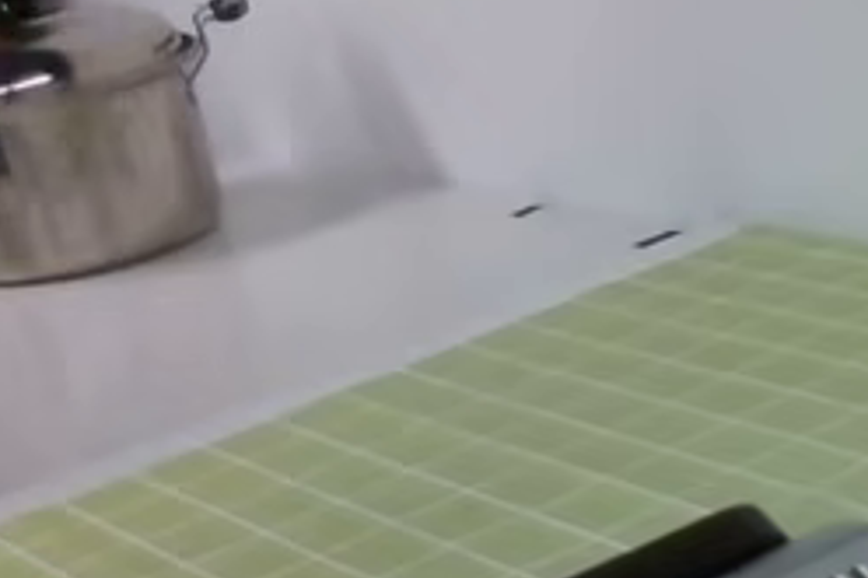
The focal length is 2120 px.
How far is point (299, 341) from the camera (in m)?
1.249
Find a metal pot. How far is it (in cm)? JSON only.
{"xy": [57, 138], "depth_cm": 143.0}
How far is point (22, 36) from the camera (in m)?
1.465
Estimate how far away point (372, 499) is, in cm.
95.9
